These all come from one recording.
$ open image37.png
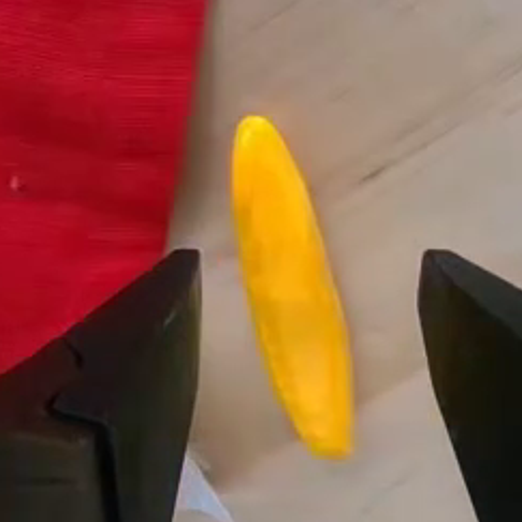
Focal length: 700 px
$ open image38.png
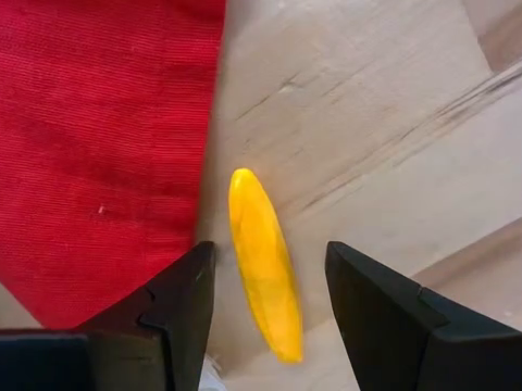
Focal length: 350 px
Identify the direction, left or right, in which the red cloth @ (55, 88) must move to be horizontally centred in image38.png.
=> right
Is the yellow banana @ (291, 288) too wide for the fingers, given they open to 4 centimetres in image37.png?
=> No.
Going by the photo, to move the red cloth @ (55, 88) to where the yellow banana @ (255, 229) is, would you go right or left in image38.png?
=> right
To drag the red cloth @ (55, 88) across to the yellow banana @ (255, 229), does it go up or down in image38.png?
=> down
